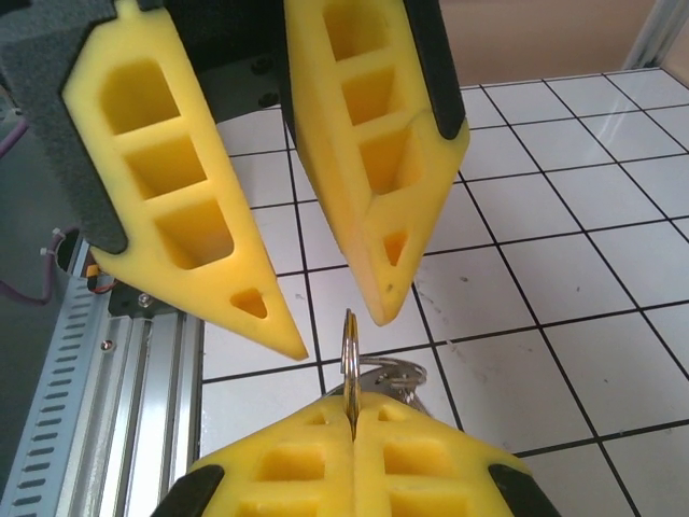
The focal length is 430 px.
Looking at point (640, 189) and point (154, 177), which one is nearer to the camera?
point (154, 177)

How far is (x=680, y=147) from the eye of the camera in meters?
0.543

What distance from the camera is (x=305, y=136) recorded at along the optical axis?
0.331 feet

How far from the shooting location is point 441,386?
0.348m

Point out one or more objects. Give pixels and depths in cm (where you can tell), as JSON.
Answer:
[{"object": "table", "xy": [560, 259], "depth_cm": 43.0}, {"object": "keyring", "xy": [348, 350]}]

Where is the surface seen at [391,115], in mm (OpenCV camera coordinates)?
(8, -26, 76)

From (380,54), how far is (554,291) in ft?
1.278

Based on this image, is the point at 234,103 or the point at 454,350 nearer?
the point at 234,103

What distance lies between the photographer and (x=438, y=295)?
40.3 centimetres

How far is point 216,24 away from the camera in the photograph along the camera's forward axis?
3.86 inches

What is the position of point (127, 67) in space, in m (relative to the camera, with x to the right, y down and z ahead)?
(-0.035, -0.031, 0.068)

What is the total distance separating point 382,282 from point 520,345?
33.4 cm

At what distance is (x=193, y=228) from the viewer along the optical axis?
7.8cm

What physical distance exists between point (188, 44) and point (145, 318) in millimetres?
342

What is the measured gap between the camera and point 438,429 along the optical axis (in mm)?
73

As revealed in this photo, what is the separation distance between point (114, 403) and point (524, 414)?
32.7cm

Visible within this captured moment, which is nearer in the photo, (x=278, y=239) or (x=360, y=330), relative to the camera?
(x=360, y=330)

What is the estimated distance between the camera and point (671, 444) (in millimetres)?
317
